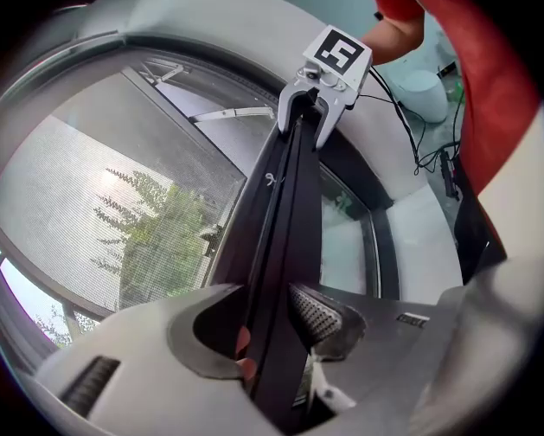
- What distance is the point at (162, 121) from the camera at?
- about 0.32 meters
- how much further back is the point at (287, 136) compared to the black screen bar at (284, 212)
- about 0.07 meters
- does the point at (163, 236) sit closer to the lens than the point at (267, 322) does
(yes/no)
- no
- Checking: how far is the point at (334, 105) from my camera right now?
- about 0.16 meters
